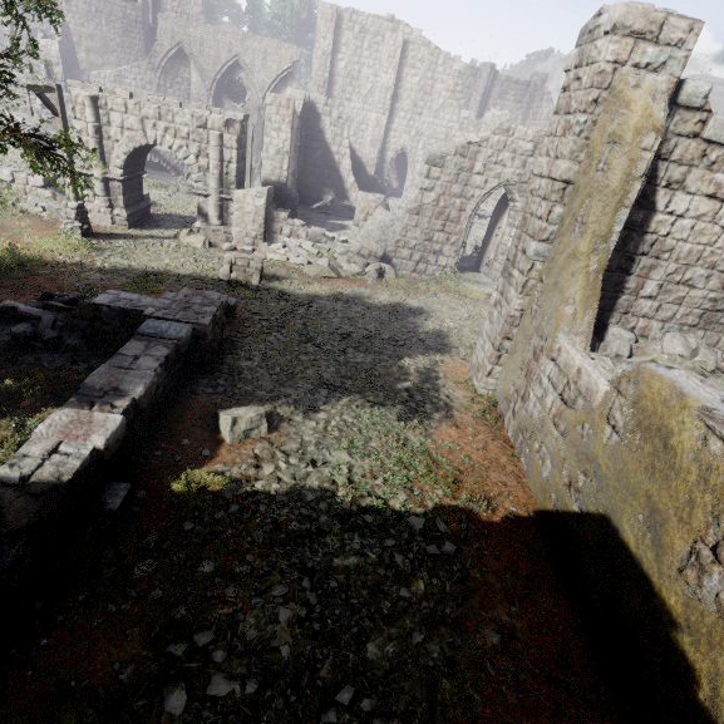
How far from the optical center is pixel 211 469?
6141 mm

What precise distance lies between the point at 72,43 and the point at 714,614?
46504 millimetres

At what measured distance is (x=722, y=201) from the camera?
7.82m

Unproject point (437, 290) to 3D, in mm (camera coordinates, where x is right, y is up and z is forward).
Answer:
(3064, 2925, 16529)

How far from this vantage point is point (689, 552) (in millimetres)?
4000

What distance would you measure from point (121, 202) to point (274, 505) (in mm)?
16111

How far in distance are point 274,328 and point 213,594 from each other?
24.2ft

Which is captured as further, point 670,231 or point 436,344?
point 436,344

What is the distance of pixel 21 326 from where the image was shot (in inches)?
302

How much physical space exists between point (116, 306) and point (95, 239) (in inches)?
365

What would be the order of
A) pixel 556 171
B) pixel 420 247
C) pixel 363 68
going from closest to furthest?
1. pixel 556 171
2. pixel 420 247
3. pixel 363 68

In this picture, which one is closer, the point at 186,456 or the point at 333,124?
the point at 186,456

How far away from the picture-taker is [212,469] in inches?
242

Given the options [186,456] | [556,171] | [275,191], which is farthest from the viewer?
[275,191]

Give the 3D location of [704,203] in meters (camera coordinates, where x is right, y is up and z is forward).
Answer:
(6.50, 3.00, 7.83)

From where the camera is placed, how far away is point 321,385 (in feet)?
28.8

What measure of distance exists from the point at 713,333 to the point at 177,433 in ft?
37.3

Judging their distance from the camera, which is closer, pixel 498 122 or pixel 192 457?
pixel 192 457

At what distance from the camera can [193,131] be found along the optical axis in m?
15.1

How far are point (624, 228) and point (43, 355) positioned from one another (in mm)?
11688

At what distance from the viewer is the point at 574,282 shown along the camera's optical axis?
7114mm

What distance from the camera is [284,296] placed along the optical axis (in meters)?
13.0

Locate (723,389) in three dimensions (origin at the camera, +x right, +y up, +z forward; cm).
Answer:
(588, -45, 675)
